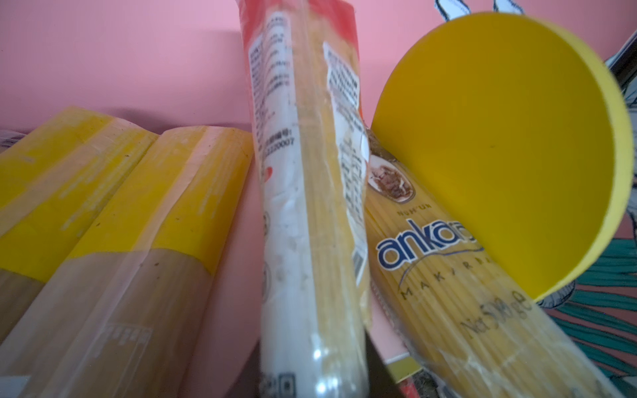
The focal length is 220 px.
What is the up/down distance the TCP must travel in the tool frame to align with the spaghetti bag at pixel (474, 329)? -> Down by 0.5 inches.
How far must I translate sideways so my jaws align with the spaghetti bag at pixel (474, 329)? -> Right by 3.0 inches.
